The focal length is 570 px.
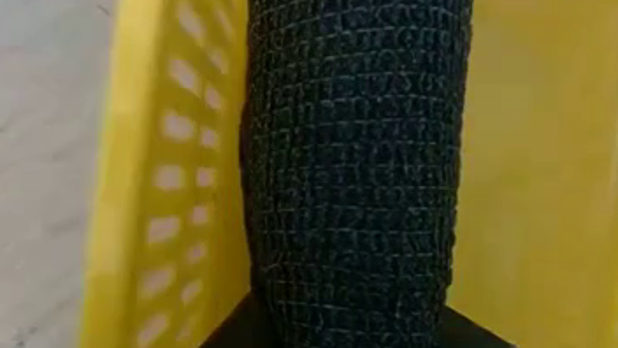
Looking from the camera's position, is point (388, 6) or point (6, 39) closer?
point (388, 6)

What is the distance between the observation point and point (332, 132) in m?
0.075

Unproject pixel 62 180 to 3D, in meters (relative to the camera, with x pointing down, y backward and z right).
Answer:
(0.001, -0.113, -0.050)

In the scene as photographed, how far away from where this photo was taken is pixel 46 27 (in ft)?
0.366

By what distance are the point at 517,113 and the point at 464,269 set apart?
3.6 cm

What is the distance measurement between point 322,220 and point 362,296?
0.011 m

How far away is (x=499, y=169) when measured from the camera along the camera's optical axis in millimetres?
126

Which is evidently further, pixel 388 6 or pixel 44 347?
pixel 44 347

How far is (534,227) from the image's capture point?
0.128 meters

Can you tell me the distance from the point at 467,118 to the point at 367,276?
0.200 ft

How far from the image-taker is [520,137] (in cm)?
12.6

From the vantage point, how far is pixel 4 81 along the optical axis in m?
0.111

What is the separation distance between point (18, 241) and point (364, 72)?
0.080 m

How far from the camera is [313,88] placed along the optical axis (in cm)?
7.6

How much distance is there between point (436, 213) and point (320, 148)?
1.8 centimetres

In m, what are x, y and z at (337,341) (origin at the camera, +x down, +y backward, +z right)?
(0.023, -0.076, 0.004)

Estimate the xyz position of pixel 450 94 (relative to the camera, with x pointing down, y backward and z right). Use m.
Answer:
(-0.011, -0.078, 0.019)

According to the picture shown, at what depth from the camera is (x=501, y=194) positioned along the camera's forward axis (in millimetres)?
126

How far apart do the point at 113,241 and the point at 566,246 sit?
0.334ft

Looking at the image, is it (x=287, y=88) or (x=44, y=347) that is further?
(x=44, y=347)

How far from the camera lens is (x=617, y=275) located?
132 millimetres
